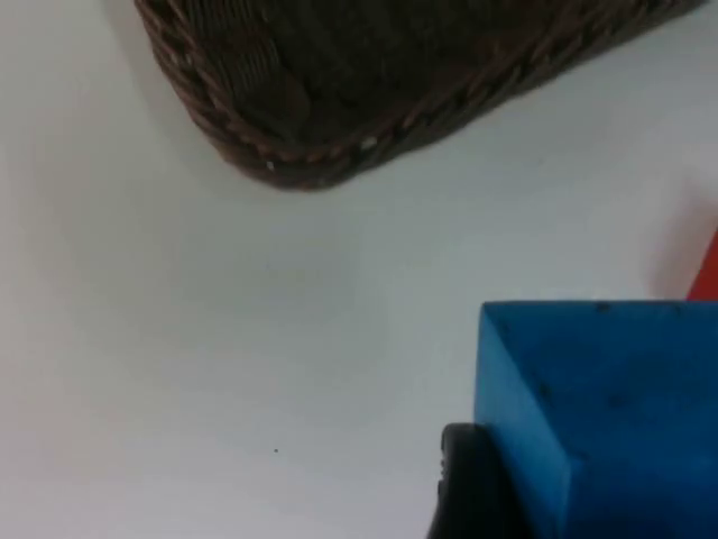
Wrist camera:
Prompt: The surface at 147,376 — depth? (Unit: mm)
Response: 291

Prompt: How far away from the viewer does the surface at 172,391 sit? (Unit: mm)
Response: 291

Prompt: The surface at 175,272 — depth? (Unit: mm)
Response: 293

Prompt: The surface at 171,427 and the surface at 147,376: distance? (Unit: mm)
Response: 23

Prompt: What's the camera depth reading for the surface at 171,427? (Unit: mm)
Response: 290

Prompt: How much distance lies between the surface at 263,389 and the surface at 175,272, point to point? (Unit: mm)
Response: 62

